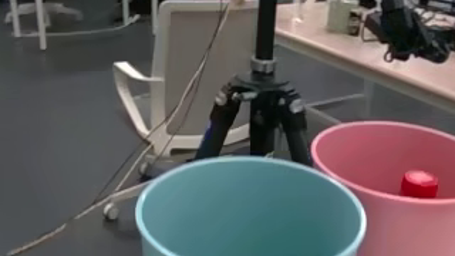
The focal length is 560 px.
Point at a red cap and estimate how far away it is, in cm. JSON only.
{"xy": [418, 182], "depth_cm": 47.6}
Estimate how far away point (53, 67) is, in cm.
412.4
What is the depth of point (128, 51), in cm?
460.7
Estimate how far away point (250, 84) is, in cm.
97.1
